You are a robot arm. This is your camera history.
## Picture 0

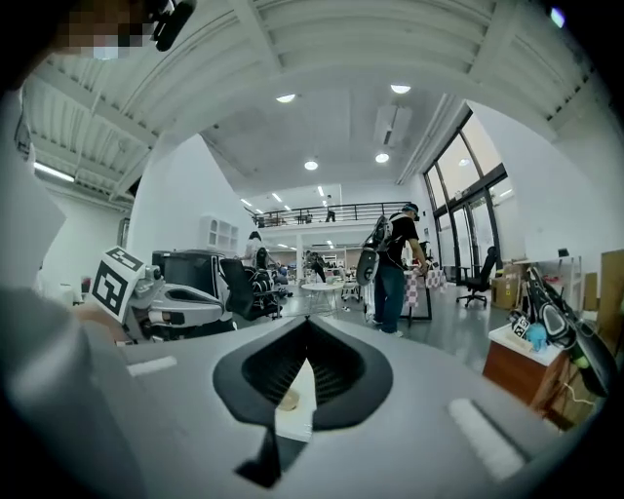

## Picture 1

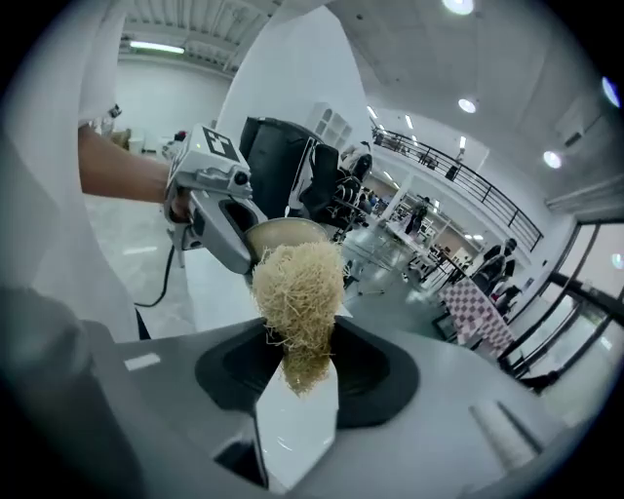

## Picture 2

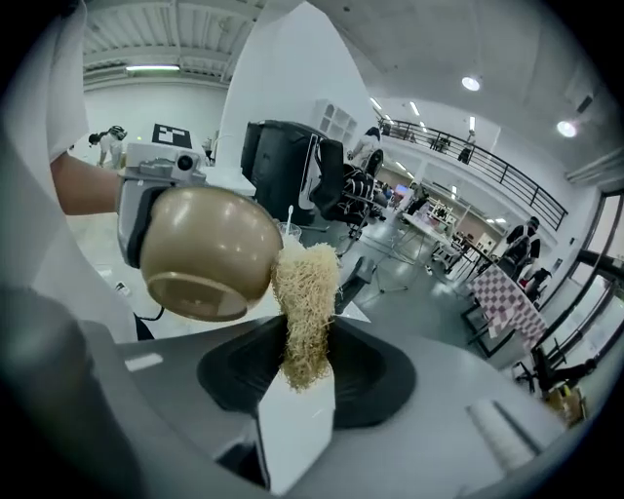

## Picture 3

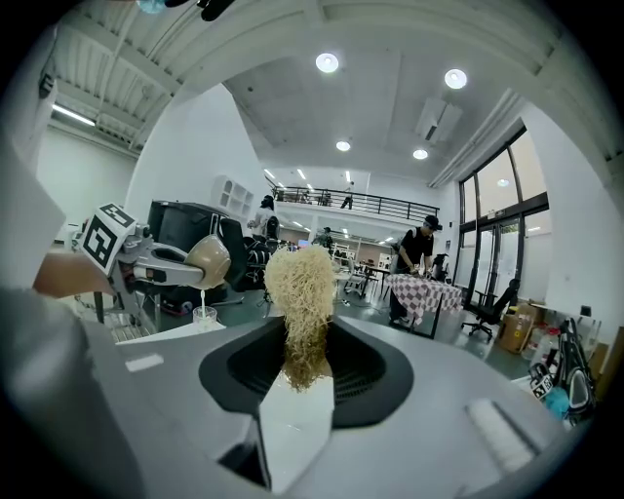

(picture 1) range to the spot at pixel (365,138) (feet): 11.0
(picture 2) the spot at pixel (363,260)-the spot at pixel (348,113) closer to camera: spot at pixel (363,260)
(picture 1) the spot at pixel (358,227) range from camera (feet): 11.6
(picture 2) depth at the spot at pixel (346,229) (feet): 7.5
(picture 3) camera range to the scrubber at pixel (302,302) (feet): 0.3
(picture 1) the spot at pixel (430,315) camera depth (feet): 5.6
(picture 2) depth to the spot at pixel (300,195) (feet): 5.2
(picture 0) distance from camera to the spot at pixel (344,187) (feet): 23.5
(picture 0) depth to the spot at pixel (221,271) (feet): 5.4
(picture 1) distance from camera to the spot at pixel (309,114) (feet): 7.4
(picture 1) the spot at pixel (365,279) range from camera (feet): 5.7
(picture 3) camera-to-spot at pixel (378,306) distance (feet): 9.2
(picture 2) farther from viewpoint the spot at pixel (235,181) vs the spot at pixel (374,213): spot at pixel (374,213)
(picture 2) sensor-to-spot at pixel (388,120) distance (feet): 16.4
